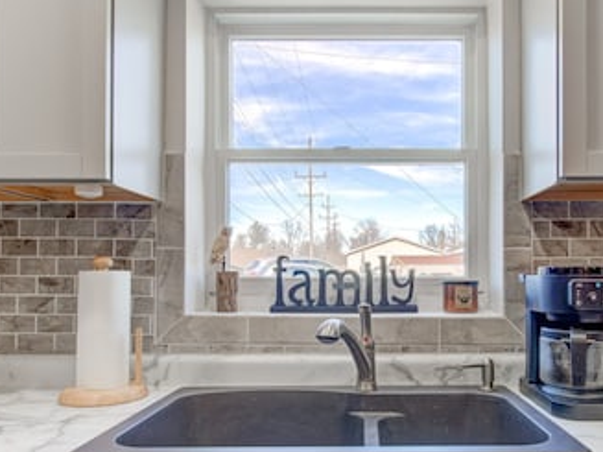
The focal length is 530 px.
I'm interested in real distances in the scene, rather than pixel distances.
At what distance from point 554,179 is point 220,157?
1056mm

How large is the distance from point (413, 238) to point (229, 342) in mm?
673

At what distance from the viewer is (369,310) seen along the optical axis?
1.38m

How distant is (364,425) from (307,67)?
1.17 metres

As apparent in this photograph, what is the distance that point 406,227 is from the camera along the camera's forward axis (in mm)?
1744

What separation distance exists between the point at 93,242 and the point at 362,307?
802 mm

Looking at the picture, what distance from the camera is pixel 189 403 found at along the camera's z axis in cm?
139

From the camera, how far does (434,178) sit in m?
1.75

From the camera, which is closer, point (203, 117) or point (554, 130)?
point (554, 130)

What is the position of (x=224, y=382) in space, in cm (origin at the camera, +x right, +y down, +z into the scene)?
(-21, 44, 148)

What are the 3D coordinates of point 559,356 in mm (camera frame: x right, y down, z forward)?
(610, 309, 1177)

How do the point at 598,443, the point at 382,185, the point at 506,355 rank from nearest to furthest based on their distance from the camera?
1. the point at 598,443
2. the point at 506,355
3. the point at 382,185

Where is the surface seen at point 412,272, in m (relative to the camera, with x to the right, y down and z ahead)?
(0.35, 0.15, 1.64)

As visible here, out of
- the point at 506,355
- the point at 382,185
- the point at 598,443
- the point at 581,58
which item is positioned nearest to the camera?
the point at 598,443

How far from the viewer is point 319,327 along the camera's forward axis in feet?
4.65

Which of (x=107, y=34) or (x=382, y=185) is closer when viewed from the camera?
(x=107, y=34)

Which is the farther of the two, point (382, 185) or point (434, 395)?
point (382, 185)

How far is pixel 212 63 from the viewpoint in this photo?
1.85 m

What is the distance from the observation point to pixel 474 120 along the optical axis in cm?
174

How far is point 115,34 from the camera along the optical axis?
1.33 meters

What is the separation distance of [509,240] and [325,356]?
630mm

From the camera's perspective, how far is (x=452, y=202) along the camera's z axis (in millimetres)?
1735

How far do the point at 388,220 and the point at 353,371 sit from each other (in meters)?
0.54
